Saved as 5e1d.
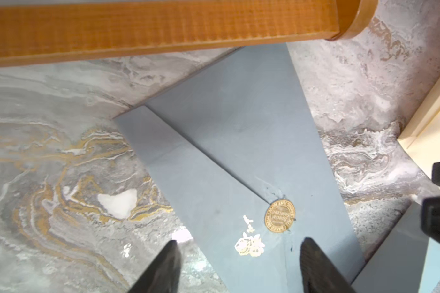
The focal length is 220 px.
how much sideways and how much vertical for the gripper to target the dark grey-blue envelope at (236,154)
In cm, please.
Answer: 0.3 cm to the left; 0.8 cm up.
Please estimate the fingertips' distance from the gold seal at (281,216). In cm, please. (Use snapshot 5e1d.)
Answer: 7.5 cm.
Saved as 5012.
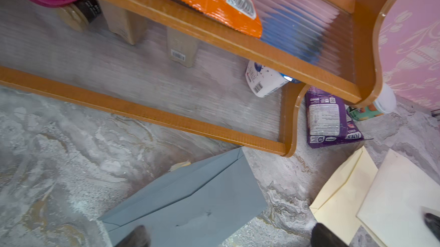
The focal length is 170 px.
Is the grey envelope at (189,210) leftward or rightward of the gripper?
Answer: Left.
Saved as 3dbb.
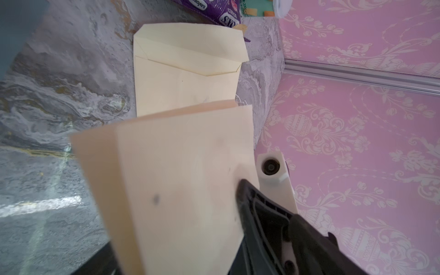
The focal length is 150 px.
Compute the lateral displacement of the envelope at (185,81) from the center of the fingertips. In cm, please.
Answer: 4.5 cm to the left.
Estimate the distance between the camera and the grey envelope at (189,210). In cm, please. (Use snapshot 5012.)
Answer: 25.3 cm.
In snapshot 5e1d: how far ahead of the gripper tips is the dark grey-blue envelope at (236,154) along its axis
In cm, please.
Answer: 5.8 cm.
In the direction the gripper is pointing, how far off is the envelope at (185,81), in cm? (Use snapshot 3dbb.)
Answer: 15.7 cm.
